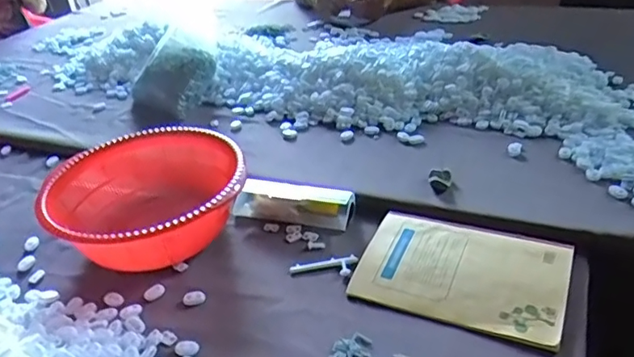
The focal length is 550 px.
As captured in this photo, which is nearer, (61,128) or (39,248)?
(39,248)

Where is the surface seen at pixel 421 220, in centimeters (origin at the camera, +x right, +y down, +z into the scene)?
(12.6, 5.1, 66.5)

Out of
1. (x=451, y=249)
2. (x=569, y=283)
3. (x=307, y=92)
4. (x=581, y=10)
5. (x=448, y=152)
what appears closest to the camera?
(x=569, y=283)

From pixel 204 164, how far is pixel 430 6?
102.8 centimetres

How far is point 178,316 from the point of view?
1.898 feet

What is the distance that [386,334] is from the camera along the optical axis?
0.534 metres

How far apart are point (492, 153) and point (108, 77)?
827 millimetres

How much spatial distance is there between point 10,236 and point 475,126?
694 mm

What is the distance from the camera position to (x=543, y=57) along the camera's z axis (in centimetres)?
93.9

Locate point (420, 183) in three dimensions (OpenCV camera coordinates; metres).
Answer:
(0.139, 0.007, 0.738)

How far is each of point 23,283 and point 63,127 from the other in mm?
438

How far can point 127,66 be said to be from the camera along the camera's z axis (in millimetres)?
1187

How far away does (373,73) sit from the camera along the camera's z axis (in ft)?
3.149

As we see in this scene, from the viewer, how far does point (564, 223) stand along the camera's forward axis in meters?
0.639

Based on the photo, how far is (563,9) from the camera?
136.6 centimetres

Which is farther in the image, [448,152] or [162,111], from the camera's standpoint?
[162,111]

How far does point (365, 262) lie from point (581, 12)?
1084 mm

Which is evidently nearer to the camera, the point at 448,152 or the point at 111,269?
the point at 111,269

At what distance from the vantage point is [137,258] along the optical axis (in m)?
0.619

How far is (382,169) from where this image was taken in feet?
2.601

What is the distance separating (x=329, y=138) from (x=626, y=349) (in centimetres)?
50.8

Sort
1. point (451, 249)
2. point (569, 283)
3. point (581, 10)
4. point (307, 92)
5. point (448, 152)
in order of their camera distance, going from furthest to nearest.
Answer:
point (581, 10) → point (307, 92) → point (448, 152) → point (451, 249) → point (569, 283)

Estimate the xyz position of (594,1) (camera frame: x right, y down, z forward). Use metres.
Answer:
(0.637, -0.406, 1.266)
